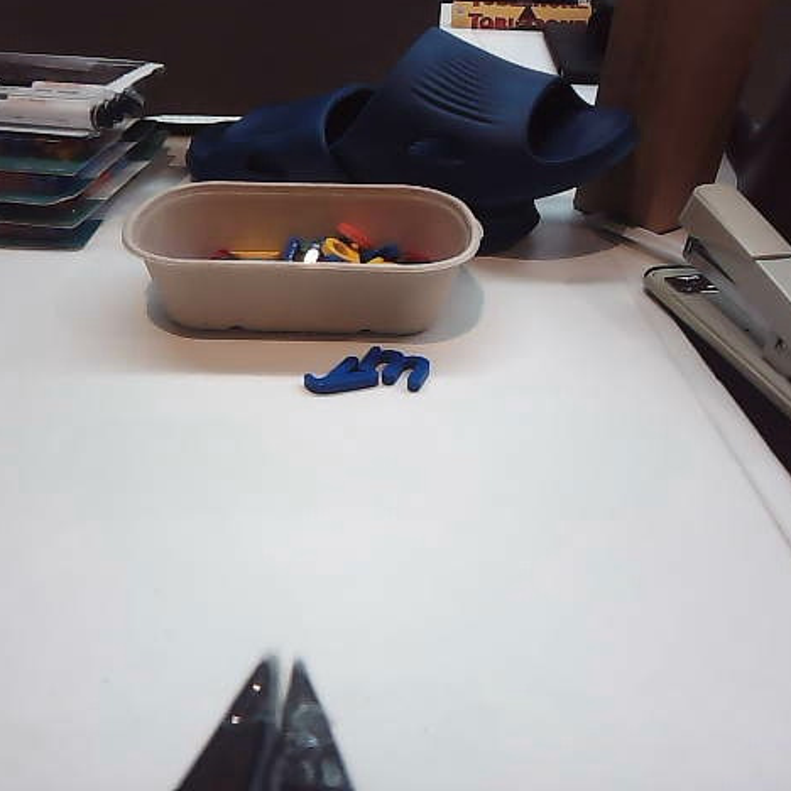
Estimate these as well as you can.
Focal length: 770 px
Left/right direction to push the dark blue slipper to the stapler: right.
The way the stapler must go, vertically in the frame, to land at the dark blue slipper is up.
